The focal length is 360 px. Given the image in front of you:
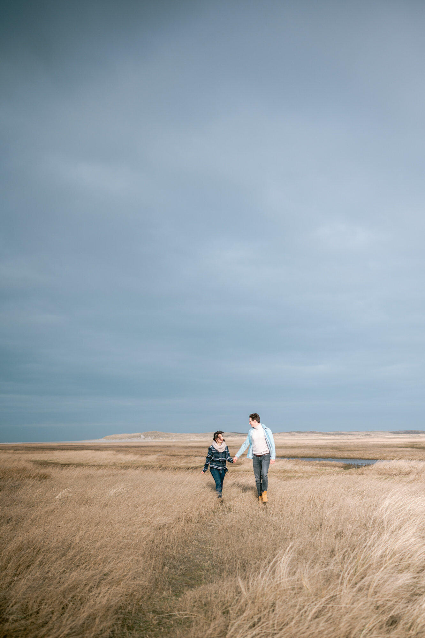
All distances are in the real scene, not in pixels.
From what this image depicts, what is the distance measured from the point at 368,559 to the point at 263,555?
1.69 meters

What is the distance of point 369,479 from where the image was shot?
17.8 m

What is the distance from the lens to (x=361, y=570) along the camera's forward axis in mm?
5078

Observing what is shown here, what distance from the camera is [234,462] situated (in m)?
12.2

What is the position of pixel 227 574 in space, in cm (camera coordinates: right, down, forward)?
(24, 396, 562)

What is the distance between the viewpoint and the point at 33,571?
536cm

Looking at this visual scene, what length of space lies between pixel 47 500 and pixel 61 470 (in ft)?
39.9

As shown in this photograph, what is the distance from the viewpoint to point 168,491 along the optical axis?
13.0 metres

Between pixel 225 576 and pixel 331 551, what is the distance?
2.18 metres

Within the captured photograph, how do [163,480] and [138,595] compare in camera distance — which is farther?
[163,480]

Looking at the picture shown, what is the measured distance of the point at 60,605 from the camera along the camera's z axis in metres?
4.52

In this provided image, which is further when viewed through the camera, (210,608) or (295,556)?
(295,556)

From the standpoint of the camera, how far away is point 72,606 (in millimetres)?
4504

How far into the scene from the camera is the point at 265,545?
6.71 meters

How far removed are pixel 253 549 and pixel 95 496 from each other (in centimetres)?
710

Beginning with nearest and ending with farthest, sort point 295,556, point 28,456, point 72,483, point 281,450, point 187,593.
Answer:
point 187,593 → point 295,556 → point 72,483 → point 28,456 → point 281,450

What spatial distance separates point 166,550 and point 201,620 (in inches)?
121

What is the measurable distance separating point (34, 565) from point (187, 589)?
2.41 meters

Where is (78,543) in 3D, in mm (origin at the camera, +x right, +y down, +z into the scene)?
(-2506, 4193, 6781)

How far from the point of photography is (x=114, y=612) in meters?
4.50

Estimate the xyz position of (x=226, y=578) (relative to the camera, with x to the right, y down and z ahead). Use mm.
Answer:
(213, 3839, 5383)

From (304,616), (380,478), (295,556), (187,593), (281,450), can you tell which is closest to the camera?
(304,616)

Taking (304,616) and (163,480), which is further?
(163,480)
